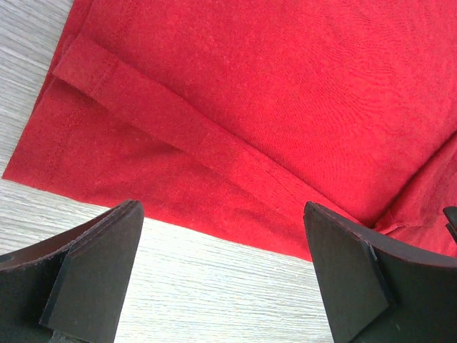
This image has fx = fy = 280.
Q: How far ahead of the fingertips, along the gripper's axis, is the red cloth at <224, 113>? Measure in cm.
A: approximately 10.5 cm
